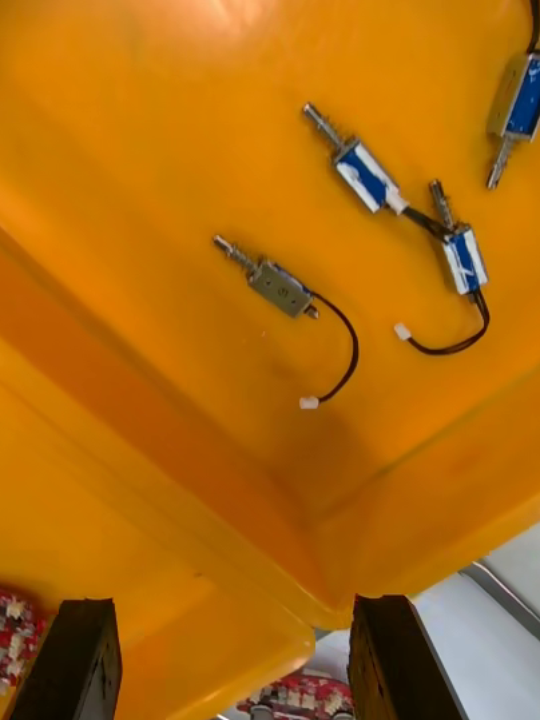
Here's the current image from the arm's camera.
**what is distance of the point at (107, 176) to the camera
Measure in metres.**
Roughly 0.228 metres.

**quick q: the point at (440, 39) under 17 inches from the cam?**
yes

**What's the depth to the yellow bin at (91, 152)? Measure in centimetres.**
About 22.3 centimetres from the camera.

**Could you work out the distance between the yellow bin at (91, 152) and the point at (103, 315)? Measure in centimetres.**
I'd say 7.5 centimetres.

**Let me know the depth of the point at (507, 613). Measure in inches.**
Estimated at 14.8 inches.

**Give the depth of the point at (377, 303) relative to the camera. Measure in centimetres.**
That's 26.6 centimetres.

